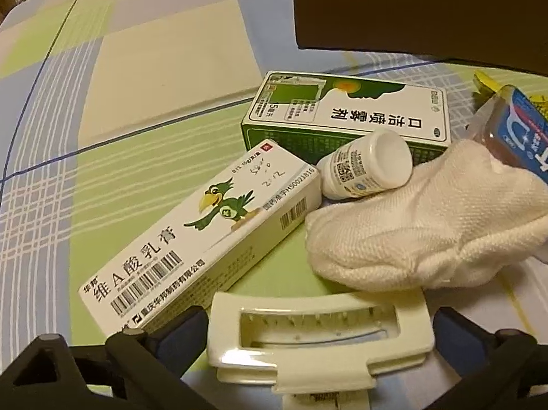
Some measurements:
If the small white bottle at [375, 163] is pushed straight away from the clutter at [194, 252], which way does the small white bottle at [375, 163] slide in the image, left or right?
right
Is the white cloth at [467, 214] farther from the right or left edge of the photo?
left
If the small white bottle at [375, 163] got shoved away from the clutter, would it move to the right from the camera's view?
yes
